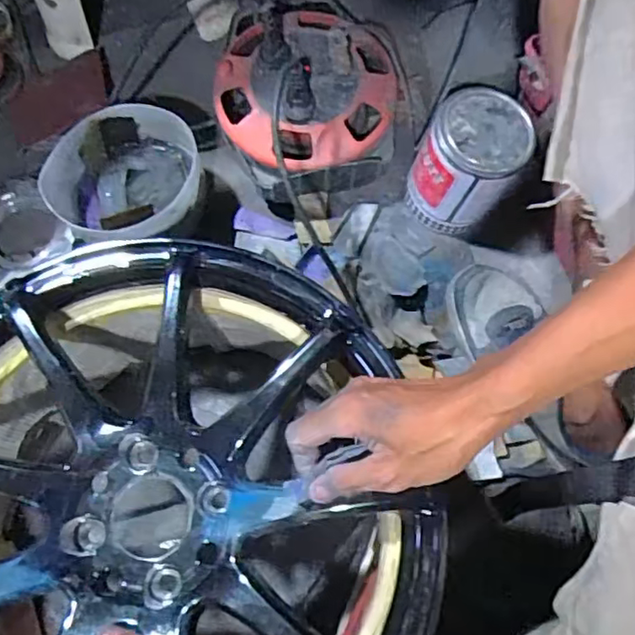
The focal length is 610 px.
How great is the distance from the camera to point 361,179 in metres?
0.717

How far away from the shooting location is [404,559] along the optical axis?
0.454 meters

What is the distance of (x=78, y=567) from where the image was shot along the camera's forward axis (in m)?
0.447

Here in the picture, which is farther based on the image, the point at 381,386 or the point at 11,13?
the point at 11,13

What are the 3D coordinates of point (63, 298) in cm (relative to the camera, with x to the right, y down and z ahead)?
(-21.0, -1.5, 51.1)

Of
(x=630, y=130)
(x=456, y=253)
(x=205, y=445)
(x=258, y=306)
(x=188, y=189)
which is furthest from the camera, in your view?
(x=456, y=253)

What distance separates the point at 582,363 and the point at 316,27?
53.1 centimetres

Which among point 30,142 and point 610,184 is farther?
point 30,142

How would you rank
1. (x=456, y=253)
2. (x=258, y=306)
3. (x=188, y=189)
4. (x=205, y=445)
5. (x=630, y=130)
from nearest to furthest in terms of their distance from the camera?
(x=630, y=130) → (x=205, y=445) → (x=258, y=306) → (x=188, y=189) → (x=456, y=253)

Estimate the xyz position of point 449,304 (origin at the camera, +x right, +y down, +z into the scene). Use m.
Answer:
(0.146, -0.014, 0.682)

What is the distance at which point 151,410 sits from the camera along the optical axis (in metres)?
0.480

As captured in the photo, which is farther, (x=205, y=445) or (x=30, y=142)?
(x=30, y=142)

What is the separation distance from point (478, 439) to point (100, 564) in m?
0.297

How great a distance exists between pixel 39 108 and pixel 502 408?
666mm

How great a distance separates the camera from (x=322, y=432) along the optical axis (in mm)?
403

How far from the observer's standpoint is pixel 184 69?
30.70 inches

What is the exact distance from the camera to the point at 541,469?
63.8cm

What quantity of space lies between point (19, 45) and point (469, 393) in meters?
0.724

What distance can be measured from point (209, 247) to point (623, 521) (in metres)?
0.356

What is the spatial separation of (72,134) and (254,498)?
44.4 centimetres

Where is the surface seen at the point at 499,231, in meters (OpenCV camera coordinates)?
(0.221, -0.104, 0.748)

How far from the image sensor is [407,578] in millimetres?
444

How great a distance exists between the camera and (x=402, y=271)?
2.302 ft
